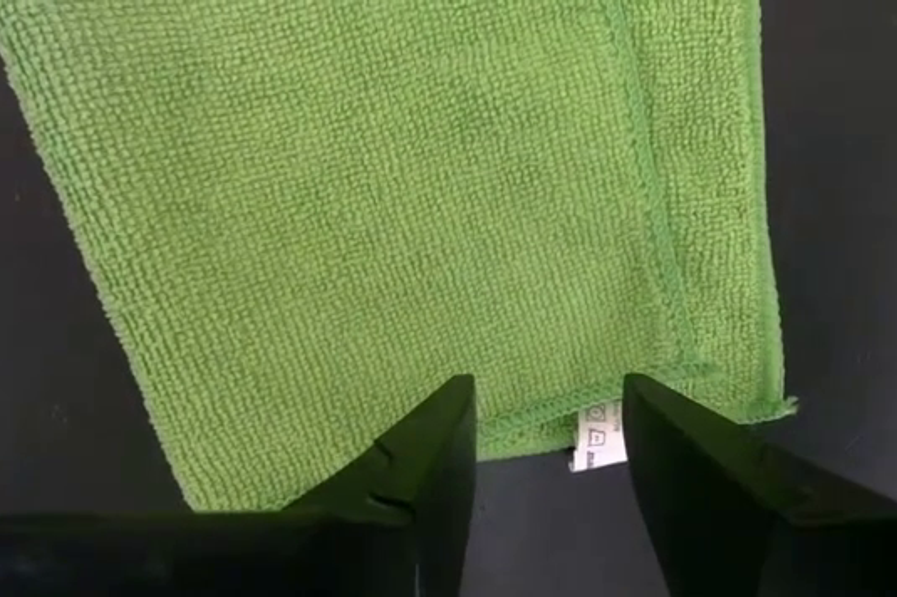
Measured at the fingertips, my distance to the small white label near (x=594, y=440) is 1.8 inches.
